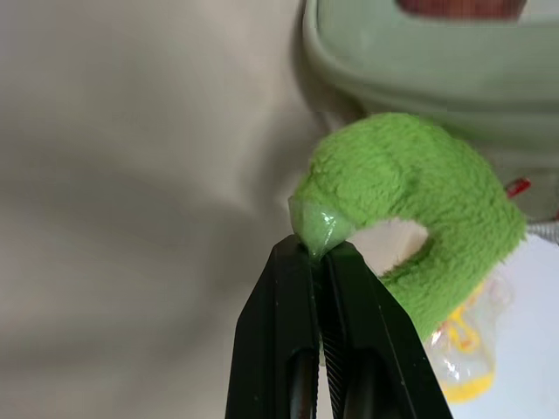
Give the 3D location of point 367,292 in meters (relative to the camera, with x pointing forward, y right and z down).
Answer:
(0.070, 0.019, 0.017)

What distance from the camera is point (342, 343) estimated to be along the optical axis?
64 millimetres

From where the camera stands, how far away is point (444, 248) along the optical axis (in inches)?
3.54

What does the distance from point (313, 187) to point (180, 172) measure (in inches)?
1.38

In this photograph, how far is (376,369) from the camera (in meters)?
0.061

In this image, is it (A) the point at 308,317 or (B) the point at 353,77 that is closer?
(A) the point at 308,317

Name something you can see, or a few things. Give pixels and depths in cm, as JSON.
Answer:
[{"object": "green plush keychain", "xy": [410, 200], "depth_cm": 8.5}]

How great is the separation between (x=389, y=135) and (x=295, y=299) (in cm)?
4.5

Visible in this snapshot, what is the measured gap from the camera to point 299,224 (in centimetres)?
8.0

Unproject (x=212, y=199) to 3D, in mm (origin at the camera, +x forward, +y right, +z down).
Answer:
(99, -18, -3)

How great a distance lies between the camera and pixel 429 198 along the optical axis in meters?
0.084

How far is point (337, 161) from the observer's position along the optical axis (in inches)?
3.12

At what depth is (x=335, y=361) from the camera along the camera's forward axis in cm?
6.9

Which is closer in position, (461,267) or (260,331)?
(260,331)

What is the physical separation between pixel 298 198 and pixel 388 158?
23 mm

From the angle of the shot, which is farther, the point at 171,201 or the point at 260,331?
the point at 171,201

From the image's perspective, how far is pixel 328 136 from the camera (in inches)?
3.31
